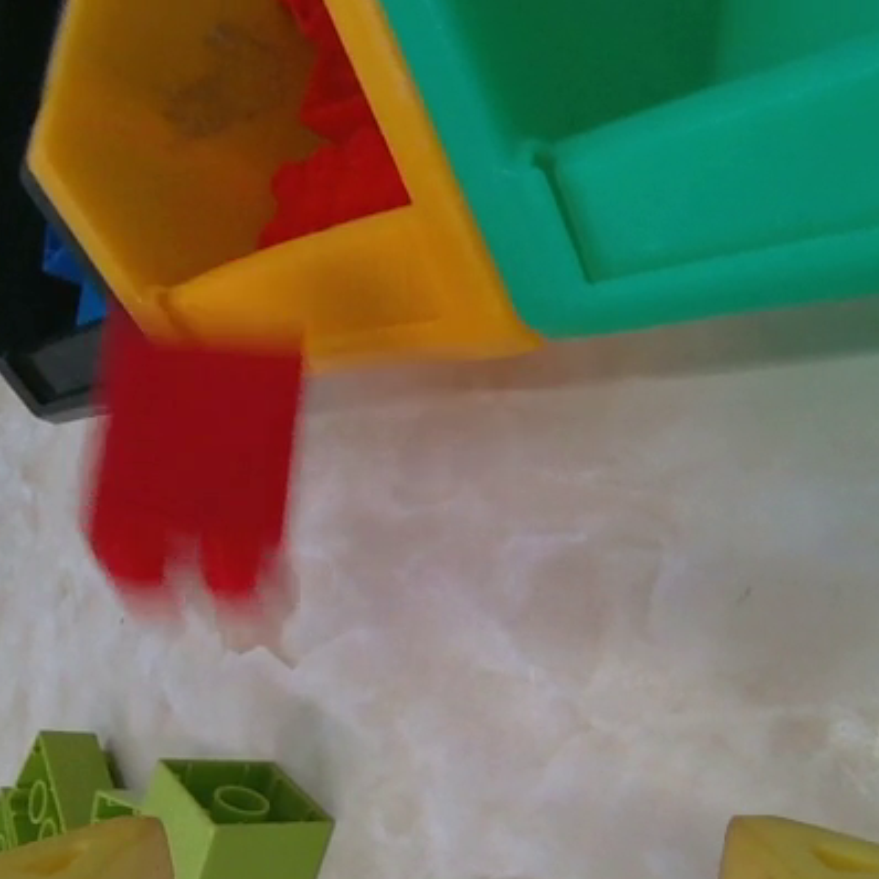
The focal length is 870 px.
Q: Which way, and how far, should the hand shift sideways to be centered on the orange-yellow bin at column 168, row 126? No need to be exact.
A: Left by 7 cm
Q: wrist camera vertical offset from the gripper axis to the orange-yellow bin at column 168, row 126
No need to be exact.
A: Up by 7 cm
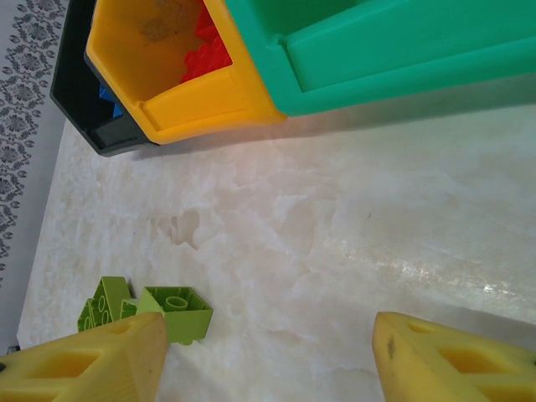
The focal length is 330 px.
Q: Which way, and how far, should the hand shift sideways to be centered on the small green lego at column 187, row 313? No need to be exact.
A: Left by 5 cm
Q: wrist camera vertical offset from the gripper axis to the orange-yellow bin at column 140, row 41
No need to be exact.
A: Up by 8 cm
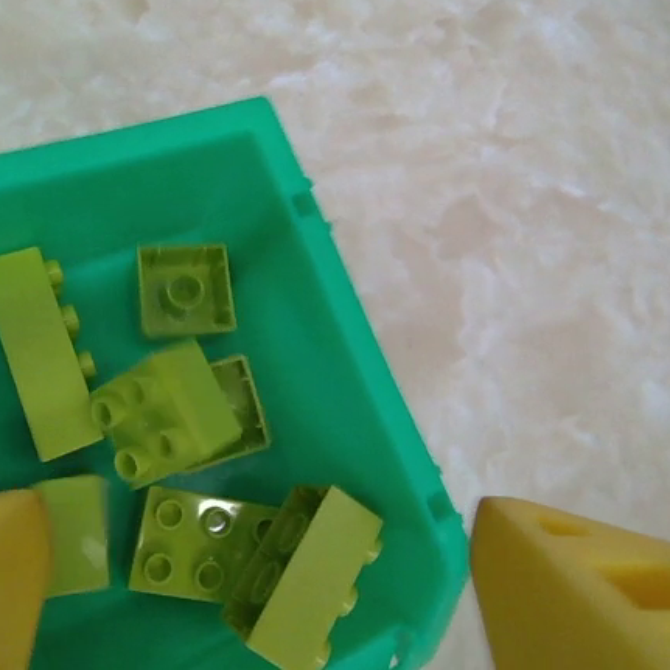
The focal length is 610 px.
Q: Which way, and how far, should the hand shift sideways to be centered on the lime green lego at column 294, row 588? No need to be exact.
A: Right by 1 cm
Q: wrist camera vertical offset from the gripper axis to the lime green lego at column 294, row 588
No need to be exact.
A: Down by 7 cm
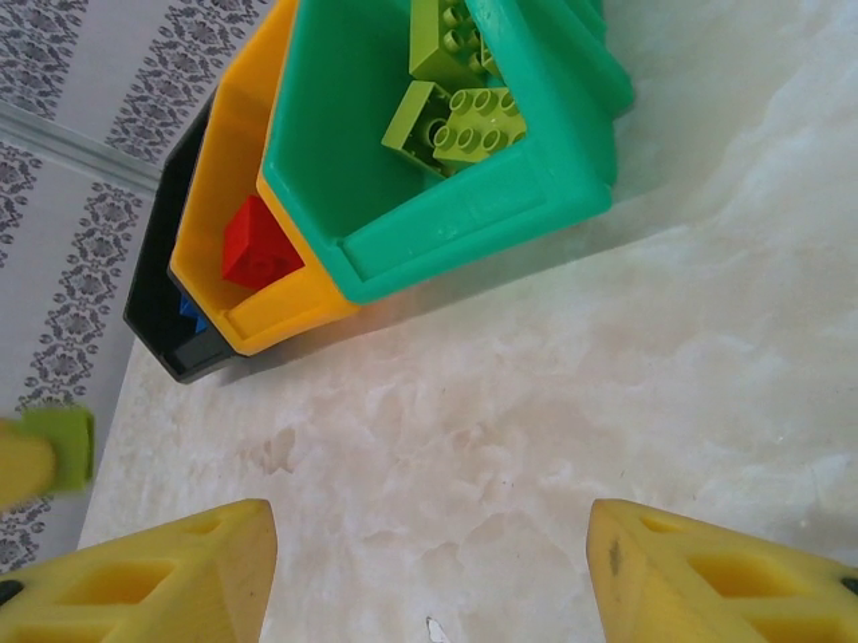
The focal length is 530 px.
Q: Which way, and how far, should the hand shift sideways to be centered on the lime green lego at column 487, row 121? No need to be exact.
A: Right by 2 cm
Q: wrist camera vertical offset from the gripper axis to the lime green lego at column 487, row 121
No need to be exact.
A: Up by 6 cm
